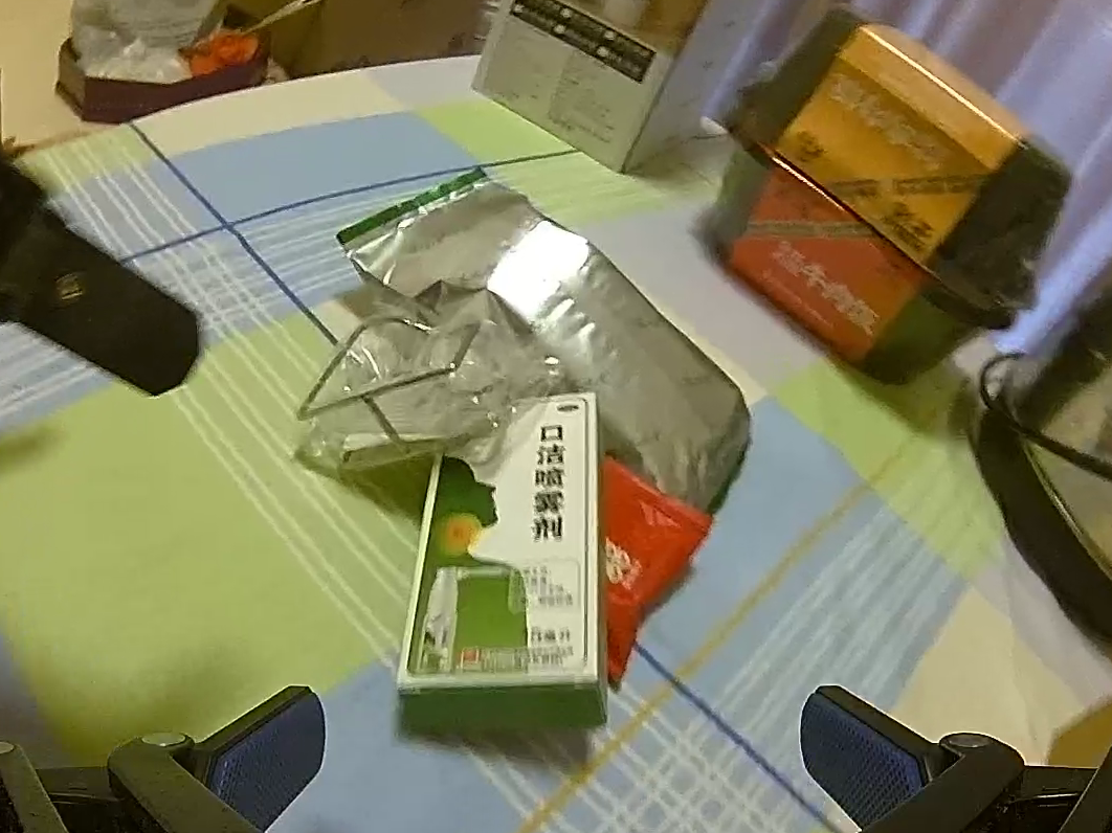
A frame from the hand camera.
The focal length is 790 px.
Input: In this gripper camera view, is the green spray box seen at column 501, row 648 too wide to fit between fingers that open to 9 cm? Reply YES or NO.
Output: NO
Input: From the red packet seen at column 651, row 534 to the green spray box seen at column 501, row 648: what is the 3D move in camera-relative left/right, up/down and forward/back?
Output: 4.9 cm left, then 2.8 cm down, then 7.2 cm back
